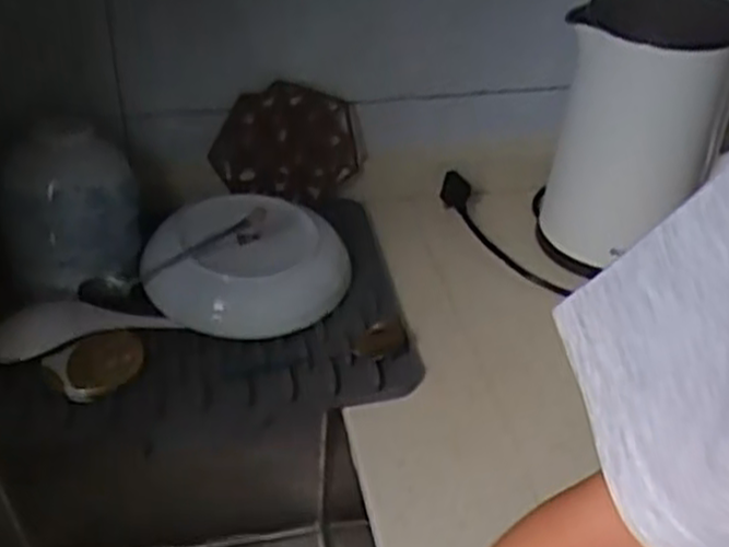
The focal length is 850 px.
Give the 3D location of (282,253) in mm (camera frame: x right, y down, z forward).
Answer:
(-70, -17, 730)

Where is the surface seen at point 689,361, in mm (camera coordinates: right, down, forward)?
(118, 32, 319)

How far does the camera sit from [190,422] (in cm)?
64.8

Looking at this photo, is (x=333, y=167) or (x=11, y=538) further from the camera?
(x=333, y=167)

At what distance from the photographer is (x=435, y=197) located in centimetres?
87.0

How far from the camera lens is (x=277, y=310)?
713 mm

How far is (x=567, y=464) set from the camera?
64.2 cm

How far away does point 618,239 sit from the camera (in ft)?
2.632

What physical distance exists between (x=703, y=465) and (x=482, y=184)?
0.608 meters

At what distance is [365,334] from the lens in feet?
2.383

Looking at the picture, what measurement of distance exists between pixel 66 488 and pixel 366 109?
0.463 meters

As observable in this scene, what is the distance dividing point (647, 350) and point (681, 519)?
2.49 inches

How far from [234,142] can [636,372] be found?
1.741 feet

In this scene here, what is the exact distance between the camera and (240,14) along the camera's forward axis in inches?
29.73

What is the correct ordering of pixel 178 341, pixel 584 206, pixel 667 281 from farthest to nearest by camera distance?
1. pixel 584 206
2. pixel 178 341
3. pixel 667 281

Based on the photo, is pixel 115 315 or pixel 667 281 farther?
pixel 115 315

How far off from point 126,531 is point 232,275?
0.328 meters

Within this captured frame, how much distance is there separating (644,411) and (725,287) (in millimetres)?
59

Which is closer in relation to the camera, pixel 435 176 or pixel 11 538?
pixel 11 538

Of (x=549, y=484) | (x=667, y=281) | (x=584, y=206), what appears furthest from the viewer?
(x=584, y=206)

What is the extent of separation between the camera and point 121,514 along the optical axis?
0.839 metres

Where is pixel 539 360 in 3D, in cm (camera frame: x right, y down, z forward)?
(14.2, 7.1, 70.2)

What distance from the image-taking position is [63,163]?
0.731 metres
